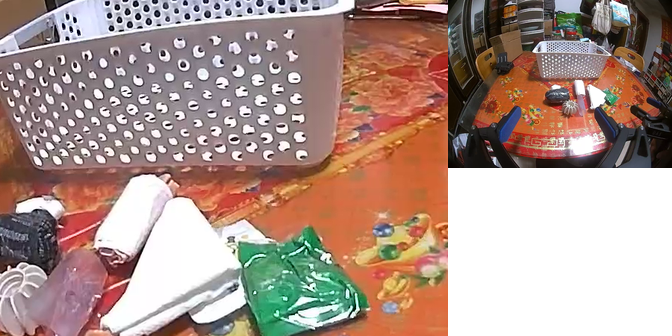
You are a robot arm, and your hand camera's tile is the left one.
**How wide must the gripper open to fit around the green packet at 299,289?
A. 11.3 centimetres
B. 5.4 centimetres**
B

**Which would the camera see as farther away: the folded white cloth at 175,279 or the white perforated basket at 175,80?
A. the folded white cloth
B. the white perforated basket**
B

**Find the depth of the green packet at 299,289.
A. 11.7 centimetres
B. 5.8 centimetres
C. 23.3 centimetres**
C

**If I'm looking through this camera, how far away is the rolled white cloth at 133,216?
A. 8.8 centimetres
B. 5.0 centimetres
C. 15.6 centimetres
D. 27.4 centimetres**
D

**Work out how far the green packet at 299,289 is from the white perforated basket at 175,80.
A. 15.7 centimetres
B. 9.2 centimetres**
A

